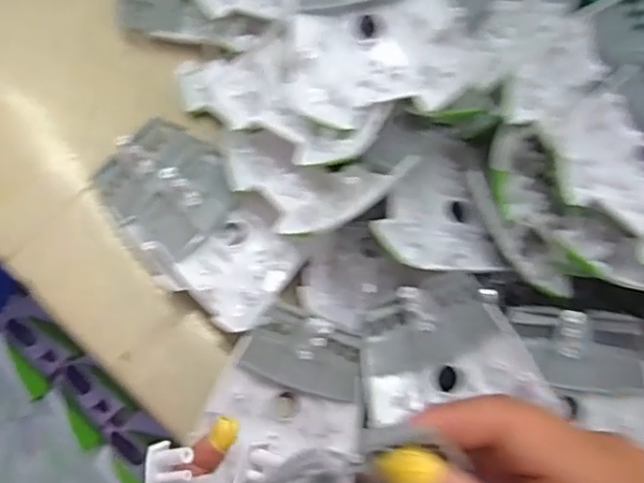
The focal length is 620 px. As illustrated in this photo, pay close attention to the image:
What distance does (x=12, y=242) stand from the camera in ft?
1.30

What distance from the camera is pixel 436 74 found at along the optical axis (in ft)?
1.17

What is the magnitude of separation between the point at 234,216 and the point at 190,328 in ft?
0.25

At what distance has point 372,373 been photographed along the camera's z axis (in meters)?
0.36

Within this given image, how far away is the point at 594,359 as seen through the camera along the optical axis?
1.168 feet

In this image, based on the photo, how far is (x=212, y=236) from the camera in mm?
390

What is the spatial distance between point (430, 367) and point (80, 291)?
0.734 ft

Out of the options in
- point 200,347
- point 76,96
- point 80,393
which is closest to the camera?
point 200,347

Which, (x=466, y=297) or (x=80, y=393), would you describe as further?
(x=80, y=393)

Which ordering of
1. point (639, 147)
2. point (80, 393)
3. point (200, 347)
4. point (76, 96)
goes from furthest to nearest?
point (80, 393) → point (76, 96) → point (200, 347) → point (639, 147)

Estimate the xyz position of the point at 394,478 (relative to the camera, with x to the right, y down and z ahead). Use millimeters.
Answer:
(25, 82, 214)

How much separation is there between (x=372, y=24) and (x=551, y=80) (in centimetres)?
10.3

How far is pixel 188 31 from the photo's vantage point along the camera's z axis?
0.46 meters

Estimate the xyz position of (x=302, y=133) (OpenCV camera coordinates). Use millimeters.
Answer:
(-12, -61, 355)

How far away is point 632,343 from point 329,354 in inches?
6.55

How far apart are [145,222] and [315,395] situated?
150 millimetres

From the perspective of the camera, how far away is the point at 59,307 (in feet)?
1.27

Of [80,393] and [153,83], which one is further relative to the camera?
[80,393]

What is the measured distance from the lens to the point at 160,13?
45.5 centimetres

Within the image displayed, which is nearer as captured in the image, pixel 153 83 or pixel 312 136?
pixel 312 136

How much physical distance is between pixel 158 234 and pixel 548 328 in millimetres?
238

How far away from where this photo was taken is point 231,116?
1.188 feet

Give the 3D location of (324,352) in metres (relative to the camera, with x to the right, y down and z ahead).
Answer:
(0.001, 0.067, 0.373)
